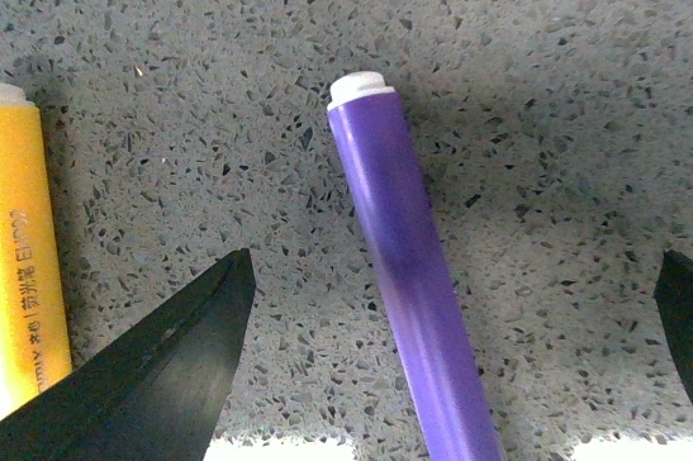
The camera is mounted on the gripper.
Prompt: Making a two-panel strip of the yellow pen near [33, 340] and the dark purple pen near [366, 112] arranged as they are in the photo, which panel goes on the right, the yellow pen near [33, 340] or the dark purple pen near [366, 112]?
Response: The dark purple pen

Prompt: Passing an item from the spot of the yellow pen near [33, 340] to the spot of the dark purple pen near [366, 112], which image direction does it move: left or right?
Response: Right

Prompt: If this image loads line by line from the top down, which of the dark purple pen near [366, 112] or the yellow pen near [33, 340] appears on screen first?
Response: The dark purple pen

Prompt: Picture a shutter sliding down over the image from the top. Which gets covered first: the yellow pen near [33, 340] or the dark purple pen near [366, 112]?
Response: The dark purple pen

